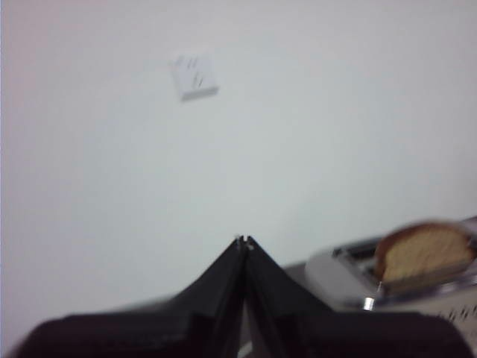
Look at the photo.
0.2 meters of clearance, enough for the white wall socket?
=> Yes
